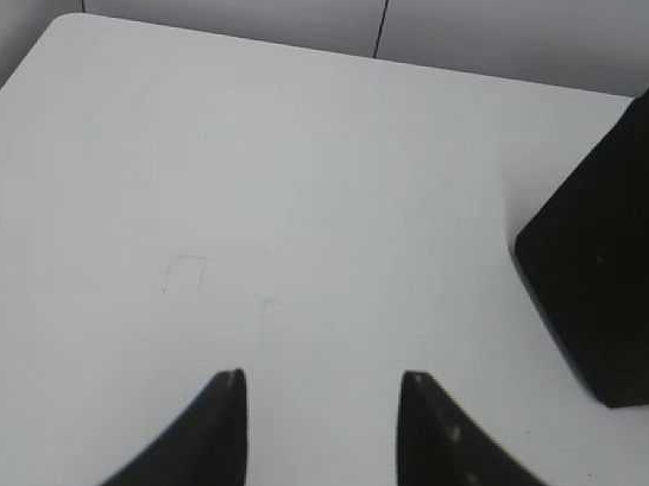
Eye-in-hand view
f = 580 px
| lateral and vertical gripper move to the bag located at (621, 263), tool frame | right 20 centimeters, then down 7 centimeters |
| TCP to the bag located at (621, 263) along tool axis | 26 centimeters |
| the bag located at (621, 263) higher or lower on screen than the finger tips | higher |
